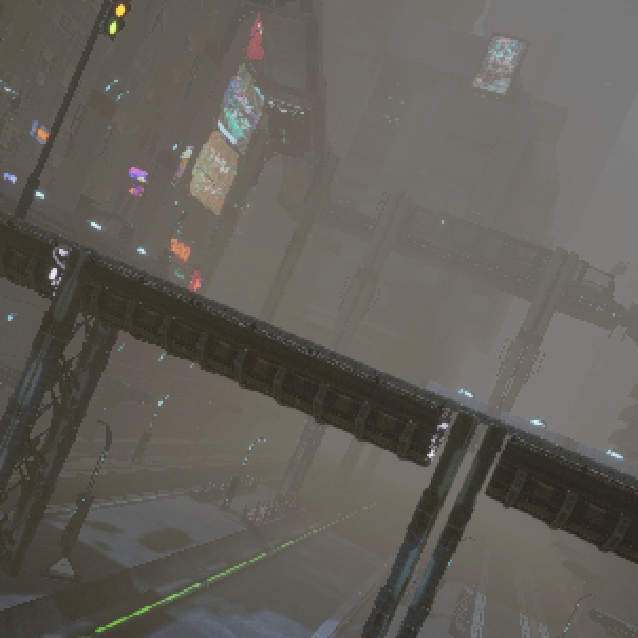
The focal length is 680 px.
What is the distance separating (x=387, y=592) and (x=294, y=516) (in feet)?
119

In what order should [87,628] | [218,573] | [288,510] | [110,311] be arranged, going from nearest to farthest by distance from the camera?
[110,311] → [87,628] → [218,573] → [288,510]

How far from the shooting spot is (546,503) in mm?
17171

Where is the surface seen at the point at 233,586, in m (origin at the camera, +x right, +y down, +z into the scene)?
(-4.64, 14.53, 35.02)

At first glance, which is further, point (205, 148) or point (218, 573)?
point (205, 148)

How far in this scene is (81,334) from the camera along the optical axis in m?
44.7

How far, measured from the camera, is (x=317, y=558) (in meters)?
46.9

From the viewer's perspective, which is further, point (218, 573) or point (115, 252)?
point (115, 252)

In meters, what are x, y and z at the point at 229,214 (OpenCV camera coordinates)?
(-8.60, -9.54, 65.93)

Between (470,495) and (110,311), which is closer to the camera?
(470,495)

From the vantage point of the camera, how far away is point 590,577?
5427cm

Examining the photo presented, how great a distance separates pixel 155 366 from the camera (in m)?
54.8

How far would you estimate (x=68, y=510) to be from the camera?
1300 inches

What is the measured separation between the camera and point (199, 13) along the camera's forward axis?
60574 mm

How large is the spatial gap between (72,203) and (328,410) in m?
33.1

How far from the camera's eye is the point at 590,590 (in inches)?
2128

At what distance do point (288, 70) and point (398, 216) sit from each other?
16984 millimetres

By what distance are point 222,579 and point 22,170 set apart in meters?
32.8

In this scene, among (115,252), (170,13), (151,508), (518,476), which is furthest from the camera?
(170,13)

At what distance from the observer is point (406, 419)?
61.7 feet

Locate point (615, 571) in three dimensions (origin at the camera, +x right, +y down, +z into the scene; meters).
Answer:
(24.10, 20.71, 53.04)

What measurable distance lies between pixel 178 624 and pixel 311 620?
938cm

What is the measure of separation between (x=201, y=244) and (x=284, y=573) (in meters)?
43.3
